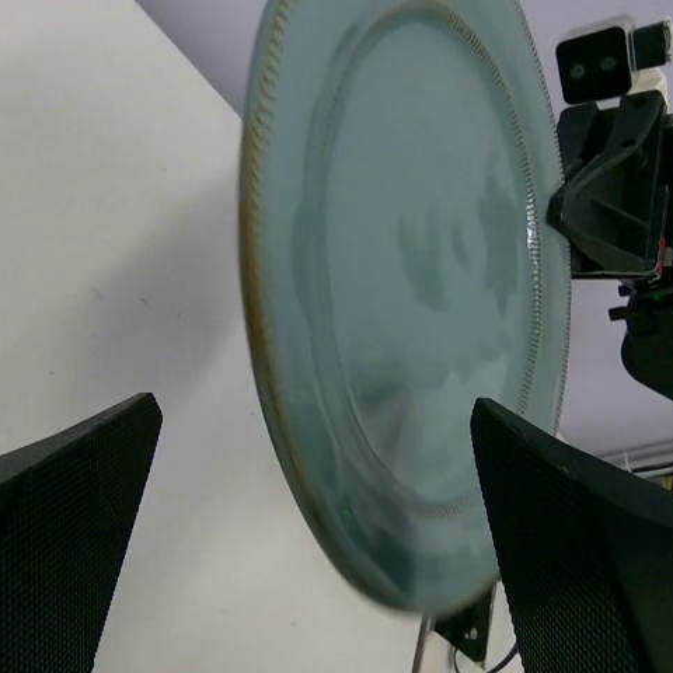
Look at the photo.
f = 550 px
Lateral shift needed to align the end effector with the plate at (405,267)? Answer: right by 1.1 inches
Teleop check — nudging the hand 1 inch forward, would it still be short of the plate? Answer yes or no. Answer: yes
